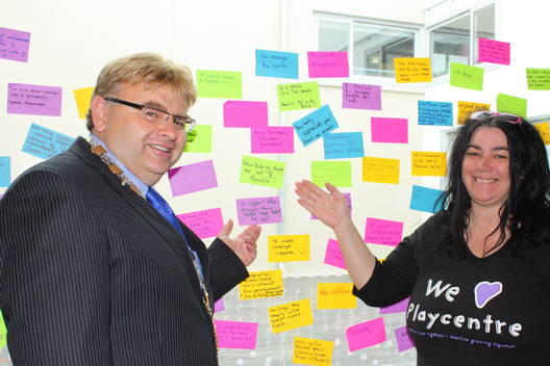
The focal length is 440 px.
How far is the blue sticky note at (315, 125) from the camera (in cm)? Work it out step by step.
Endpoints: (297, 135), (333, 114)
True size ~ 15.8 cm
Apparent size = sqrt((333 - 297)**2 + (135 - 114)**2) = 42 px
Depth = focal length * true size / apparent size = 440 * 15.8 / 42 = 165.5 cm
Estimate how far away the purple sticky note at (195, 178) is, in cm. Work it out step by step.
Endpoints: (169, 183), (215, 173)
True size ~ 16.7 cm
Apparent size = sqrt((215 - 169)**2 + (183 - 173)**2) = 47 px
Depth = focal length * true size / apparent size = 440 * 16.7 / 47 = 156.3 cm
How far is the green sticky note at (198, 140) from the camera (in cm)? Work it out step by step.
Endpoints: (198, 124), (198, 153)
True size ~ 10.1 cm
Apparent size = 153 - 124 = 29 px
Depth = focal length * true size / apparent size = 440 * 10.1 / 29 = 153.2 cm
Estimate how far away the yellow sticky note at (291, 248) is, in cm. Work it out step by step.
Endpoints: (268, 249), (310, 247)
True size ~ 16.0 cm
Apparent size = sqrt((310 - 268)**2 + (249 - 247)**2) = 42 px
Depth = focal length * true size / apparent size = 440 * 16.0 / 42 = 167.6 cm
